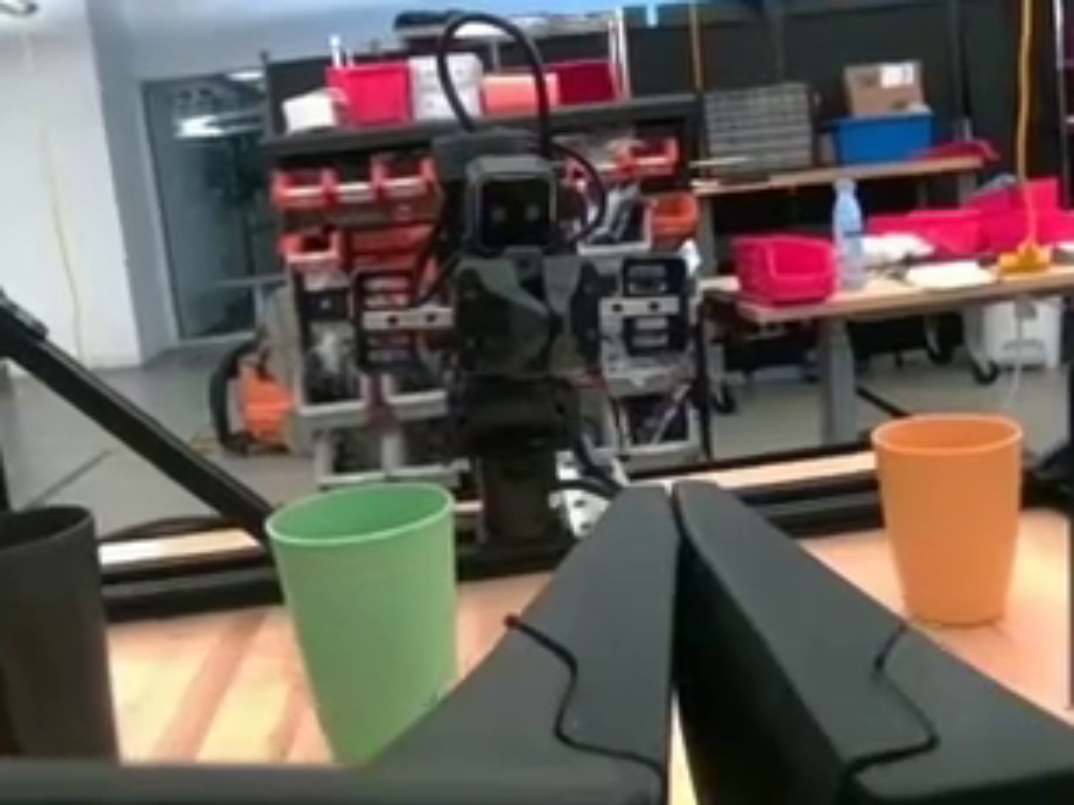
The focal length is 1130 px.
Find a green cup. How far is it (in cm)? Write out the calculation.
Position in the image: (376, 568)
Endpoints: (298, 640), (451, 601)
Size in the image = √((451 - 298)² + (640 - 601)²) = 158 px
True size ≈ 7.0 cm
Depth = focal length × true size / size in the image = 1130 × 7.0 / 158 = 50.1 cm
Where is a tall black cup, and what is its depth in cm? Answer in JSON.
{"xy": [33, 544], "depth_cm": 49.6}
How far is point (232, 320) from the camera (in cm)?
542.4
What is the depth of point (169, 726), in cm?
59.8
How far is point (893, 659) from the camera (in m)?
0.069
